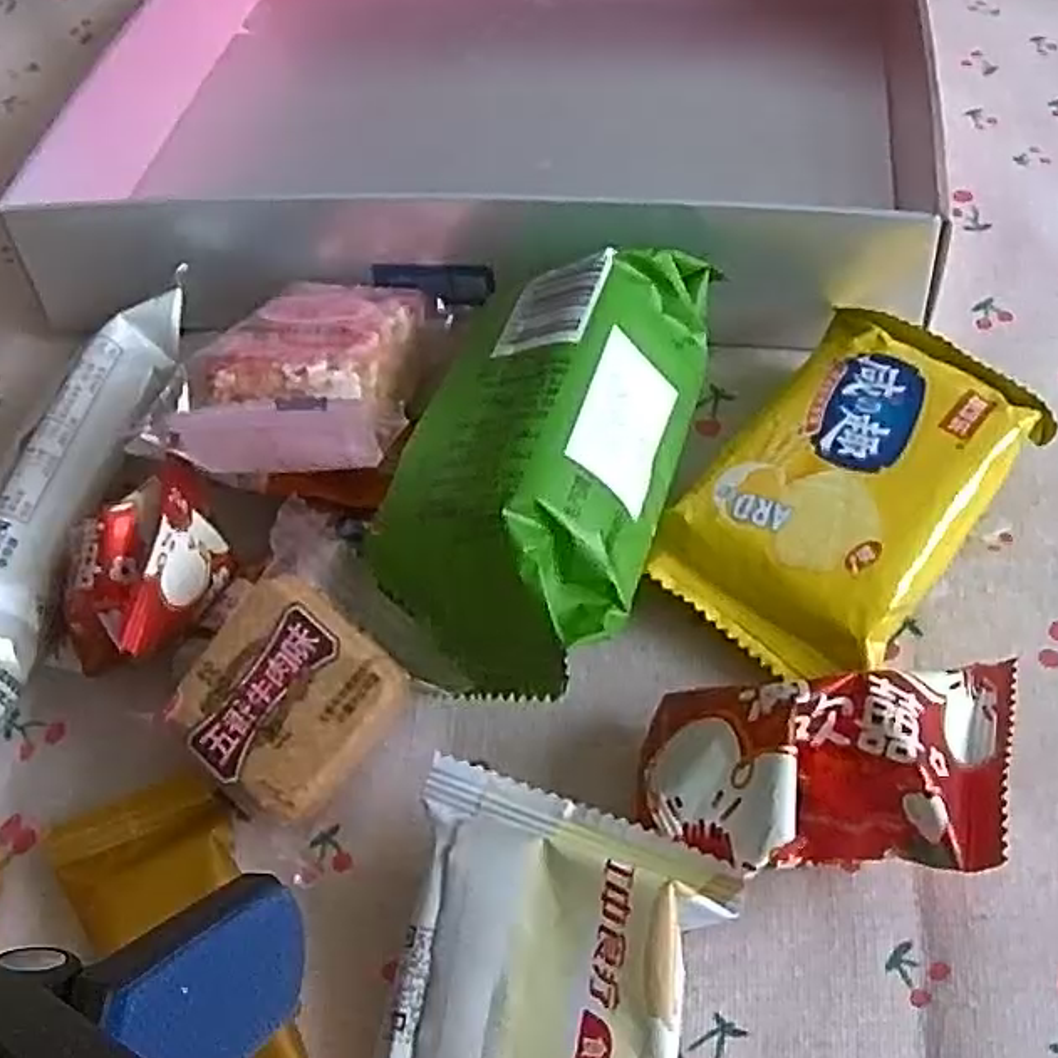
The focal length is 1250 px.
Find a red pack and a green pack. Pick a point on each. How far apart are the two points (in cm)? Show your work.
Red pack: pixel (874, 765), depth ≈ 21.8 cm
Green pack: pixel (529, 492), depth ≈ 22.4 cm
Gap in the image plane ≈ 7.8 cm
Depth gap = 22.4 − 21.8 = 0.6 cm
Total distance = √(gap in the image plane² + depth gap²) = √(7.8² + 0.6²) = 7.8 cm
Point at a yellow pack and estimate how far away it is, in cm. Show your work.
Pixel: (837, 507)
Edge pixels: (755, 419), (947, 564)
Size in pixels = √((947 − 755)² + (564 − 419)²) = 241 px
Actual size ≈ 5.2 cm
Depth = focal length × actual size ÷ size in pixels = 1250 × 5.2 ÷ 241 = 27.0 cm
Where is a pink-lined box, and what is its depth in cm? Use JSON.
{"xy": [408, 76], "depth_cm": 38.9}
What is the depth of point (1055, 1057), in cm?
21.0
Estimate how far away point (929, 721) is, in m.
0.222
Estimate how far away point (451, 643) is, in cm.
22.9
